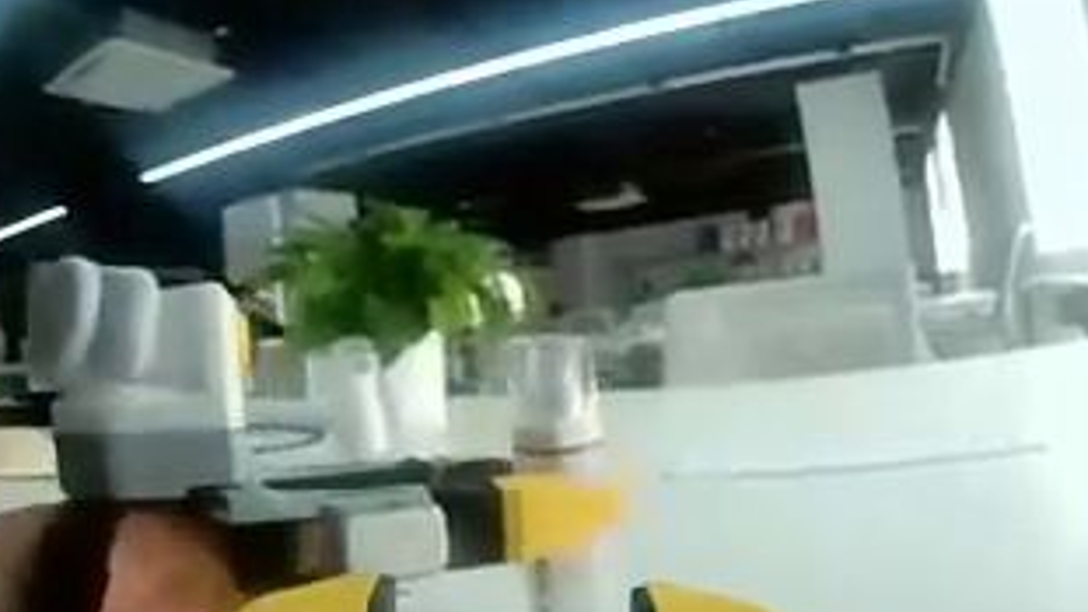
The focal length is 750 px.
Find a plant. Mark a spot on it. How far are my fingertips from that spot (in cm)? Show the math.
Where the fingertips would meet: at (601, 541), depth ≈ 12.8 cm
Plant: at (386, 278), depth ≈ 94.5 cm
Forward = object depth - fingertip depth = 94.5 - 12.8 = 81.7 cm
Right of the fingertips ≈ -20.8 cm
Down from the fingertips ≈ -0.4 cm
Total distance = √(forward² + right² + down²) = √(81.7² + (-20.8)² + (-0.4)²) = 84.3 cm
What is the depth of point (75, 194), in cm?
493.1
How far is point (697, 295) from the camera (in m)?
1.32
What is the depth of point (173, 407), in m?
0.20
